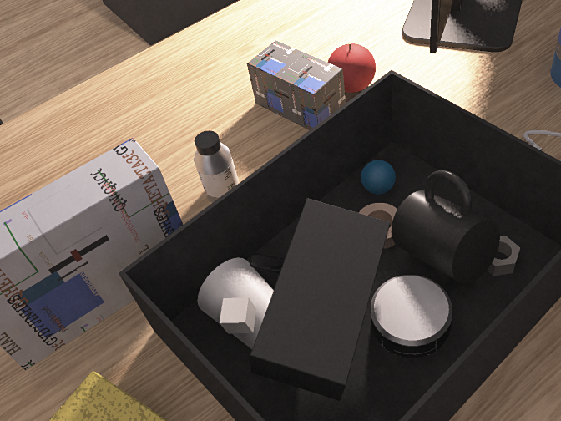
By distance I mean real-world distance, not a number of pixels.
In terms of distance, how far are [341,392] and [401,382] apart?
0.10m

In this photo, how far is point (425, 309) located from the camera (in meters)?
0.66

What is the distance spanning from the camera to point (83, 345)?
733 mm

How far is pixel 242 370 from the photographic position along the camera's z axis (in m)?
0.68

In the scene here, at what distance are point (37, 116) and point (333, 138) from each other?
1.647ft

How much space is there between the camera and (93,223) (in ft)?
2.14

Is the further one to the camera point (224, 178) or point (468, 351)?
point (224, 178)

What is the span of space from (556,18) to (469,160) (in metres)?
0.39

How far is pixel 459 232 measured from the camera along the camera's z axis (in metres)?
0.64

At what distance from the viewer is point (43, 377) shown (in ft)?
2.35

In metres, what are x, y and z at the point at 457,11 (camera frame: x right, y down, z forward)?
(0.283, -0.318, 1.010)

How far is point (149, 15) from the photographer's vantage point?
7.048 ft

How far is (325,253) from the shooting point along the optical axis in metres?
0.62

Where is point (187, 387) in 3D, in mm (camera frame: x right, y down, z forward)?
(-98, 187, 682)

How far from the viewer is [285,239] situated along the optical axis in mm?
783

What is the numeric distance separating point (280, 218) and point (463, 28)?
456 mm

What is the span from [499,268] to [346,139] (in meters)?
0.24

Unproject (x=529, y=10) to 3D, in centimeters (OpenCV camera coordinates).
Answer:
(39.7, -31.9, 100.3)

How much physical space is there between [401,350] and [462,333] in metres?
0.07
